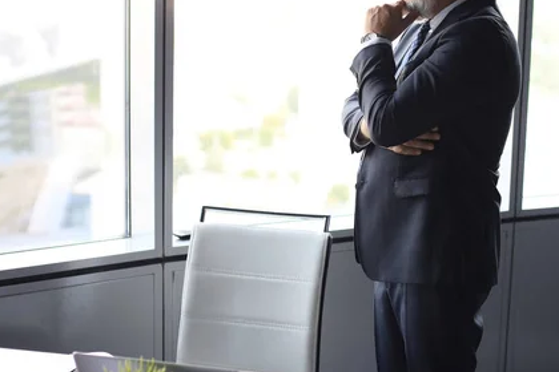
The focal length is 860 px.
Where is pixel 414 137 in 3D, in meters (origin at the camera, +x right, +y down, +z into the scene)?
(0.36, -0.13, 2.29)

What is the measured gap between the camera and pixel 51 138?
2.78 m

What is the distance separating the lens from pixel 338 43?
3242mm

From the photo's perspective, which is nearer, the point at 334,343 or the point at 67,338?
the point at 67,338

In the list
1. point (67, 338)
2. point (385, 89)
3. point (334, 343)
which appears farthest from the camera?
point (334, 343)

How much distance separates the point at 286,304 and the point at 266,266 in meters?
0.12

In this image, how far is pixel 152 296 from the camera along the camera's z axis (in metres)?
2.86

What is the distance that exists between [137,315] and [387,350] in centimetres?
84

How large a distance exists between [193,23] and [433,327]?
4.31ft

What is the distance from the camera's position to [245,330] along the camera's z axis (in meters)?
2.40

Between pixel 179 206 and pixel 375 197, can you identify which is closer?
pixel 375 197

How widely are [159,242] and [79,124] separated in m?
0.46

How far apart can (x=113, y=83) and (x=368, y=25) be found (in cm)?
91

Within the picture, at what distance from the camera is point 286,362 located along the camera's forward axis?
235 centimetres

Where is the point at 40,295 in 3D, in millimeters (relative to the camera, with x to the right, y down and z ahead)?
(-720, 331, 2646)

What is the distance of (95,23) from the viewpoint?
2807mm

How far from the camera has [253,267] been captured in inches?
94.7

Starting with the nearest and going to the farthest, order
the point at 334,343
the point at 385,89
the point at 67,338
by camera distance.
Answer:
1. the point at 385,89
2. the point at 67,338
3. the point at 334,343

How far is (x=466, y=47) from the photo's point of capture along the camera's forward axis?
2286 mm

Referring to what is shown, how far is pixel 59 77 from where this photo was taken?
277cm

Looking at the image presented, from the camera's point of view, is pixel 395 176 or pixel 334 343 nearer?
pixel 395 176

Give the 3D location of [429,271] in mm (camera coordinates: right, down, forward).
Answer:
(411, 236, 2364)

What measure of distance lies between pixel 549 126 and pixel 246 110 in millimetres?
1346
